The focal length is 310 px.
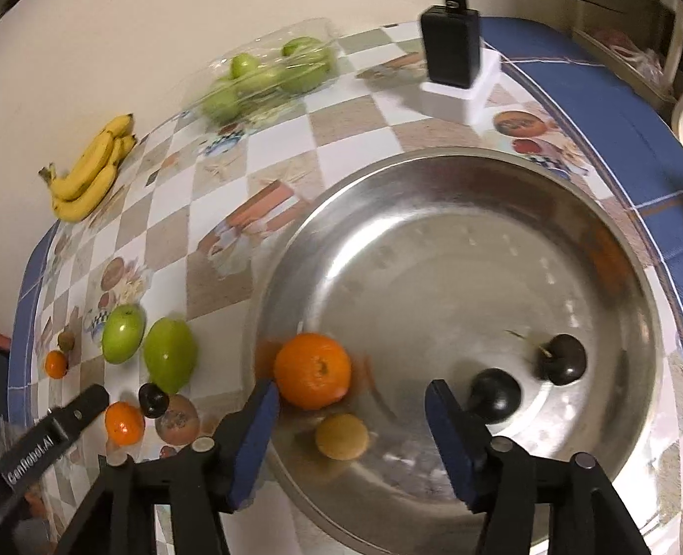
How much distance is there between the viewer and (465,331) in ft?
0.53

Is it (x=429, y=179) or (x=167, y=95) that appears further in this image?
(x=167, y=95)

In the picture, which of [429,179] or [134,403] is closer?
[429,179]

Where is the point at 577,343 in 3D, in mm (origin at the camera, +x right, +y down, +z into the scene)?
(124, 31, 121)

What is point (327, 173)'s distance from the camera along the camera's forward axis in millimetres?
235

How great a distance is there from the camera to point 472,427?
7.5cm

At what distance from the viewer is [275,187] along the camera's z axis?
245 mm

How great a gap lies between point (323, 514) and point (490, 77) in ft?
1.17

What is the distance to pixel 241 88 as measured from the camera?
0.886 ft

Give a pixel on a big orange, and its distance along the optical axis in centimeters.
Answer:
(312, 377), 14.0 centimeters

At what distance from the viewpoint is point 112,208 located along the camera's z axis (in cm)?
34.3

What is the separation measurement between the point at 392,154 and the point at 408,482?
0.23 metres

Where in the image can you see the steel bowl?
(450, 176)

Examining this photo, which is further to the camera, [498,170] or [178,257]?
[178,257]

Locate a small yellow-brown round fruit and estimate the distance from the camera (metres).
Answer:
(342, 437), 0.137 metres

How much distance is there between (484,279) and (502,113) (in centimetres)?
17.1

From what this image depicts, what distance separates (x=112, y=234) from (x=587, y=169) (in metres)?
0.52

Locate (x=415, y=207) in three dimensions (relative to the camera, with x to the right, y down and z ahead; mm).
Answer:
(48, -47, 192)

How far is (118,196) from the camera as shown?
352mm

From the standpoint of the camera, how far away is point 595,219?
13.1cm
